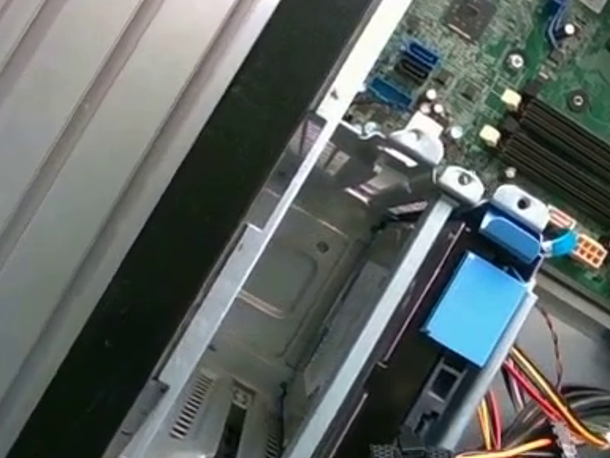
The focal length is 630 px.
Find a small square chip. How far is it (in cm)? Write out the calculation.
Position in the image: (471, 15)
Edge pixels: (452, 4), (487, 25)
Apparent size = sqrt((487 - 452)**2 + (25 - 4)**2) = 41 px
Real size ~ 2.1 cm
Distance = focal length * real size / apparent size = 630 * 2.1 / 41 = 32.3 cm
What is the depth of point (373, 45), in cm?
16.0
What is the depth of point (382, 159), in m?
0.198
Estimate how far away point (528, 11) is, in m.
0.321
